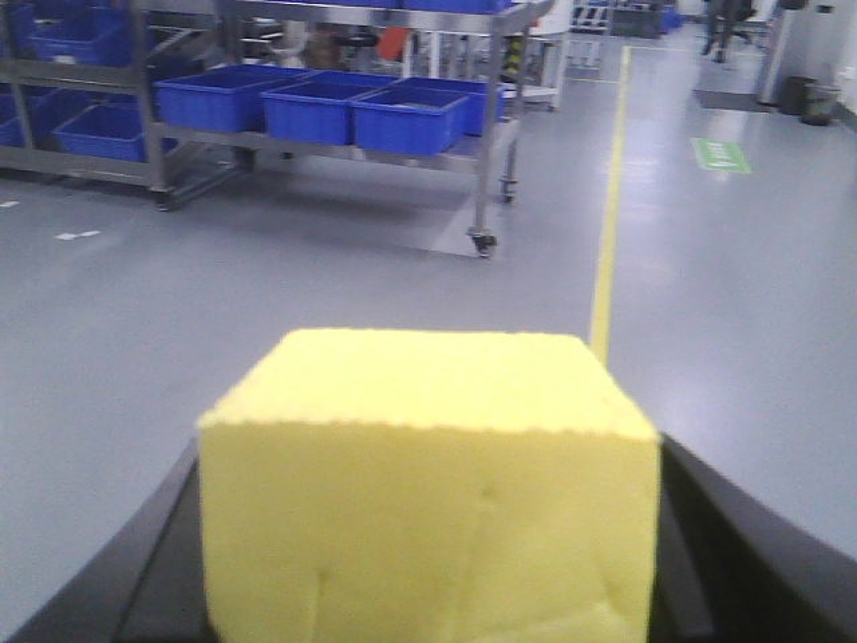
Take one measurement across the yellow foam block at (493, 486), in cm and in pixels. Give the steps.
True size ≈ 5.3 cm
Opposite edges: (202, 486), (658, 486)
Size in the image = 658 - 202 = 456 px
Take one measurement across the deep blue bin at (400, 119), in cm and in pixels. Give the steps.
True size ≈ 42.7 cm
Opposite edges: (354, 115), (462, 125)
Size in the image = √((462 - 354)² + (125 - 115)²) = 108 px
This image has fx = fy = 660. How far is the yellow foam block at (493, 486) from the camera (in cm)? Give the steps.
Depth = focal length × true size / size in the image = 660 × 5.3 / 456 = 7.7 cm
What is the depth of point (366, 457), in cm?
7.4
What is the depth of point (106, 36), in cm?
266.7
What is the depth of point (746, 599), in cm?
7.9
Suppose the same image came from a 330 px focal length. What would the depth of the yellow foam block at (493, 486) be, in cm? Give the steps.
Depth = focal length × true size / size in the image = 330 × 5.3 / 456 = 3.8 cm
